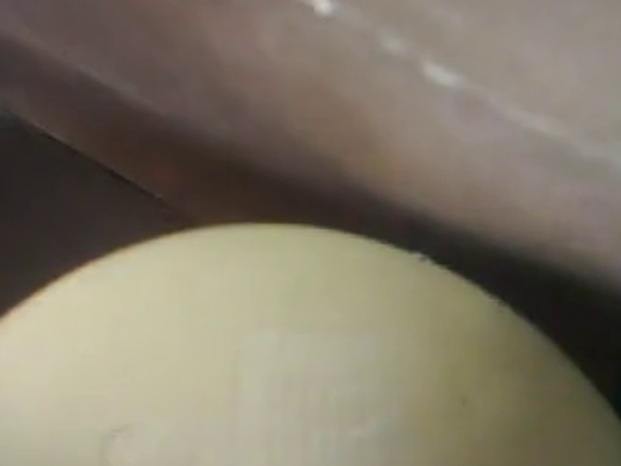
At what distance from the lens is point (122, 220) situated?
0.882 feet

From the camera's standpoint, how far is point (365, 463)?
3.10 inches

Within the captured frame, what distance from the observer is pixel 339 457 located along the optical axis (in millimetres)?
79

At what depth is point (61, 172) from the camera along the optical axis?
26.9 centimetres

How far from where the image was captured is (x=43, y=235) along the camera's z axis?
0.880 ft

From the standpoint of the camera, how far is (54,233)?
268mm
